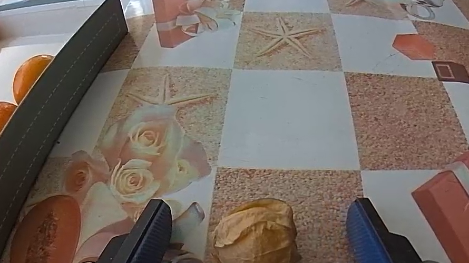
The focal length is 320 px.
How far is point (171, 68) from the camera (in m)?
0.184
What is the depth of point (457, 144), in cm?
14.4
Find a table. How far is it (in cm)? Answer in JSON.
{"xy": [286, 122], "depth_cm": 15.6}
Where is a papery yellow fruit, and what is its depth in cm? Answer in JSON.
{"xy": [256, 249], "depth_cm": 9.8}
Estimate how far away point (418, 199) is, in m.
0.126
